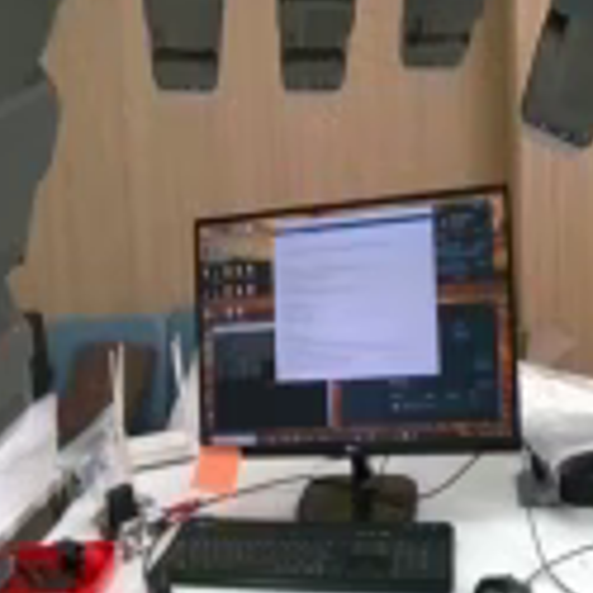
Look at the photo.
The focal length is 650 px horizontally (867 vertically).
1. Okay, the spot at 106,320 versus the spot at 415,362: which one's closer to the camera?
The spot at 415,362.
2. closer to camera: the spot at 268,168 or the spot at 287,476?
The spot at 287,476.
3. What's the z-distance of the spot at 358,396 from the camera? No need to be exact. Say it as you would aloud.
One hundred ten centimetres.
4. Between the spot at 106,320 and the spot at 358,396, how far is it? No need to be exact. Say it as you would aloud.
One hundred eighty-eight centimetres.
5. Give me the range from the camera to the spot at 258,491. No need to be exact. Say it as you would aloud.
One hundred twenty-one centimetres.
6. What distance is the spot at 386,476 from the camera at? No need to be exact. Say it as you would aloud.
One hundred twenty centimetres.
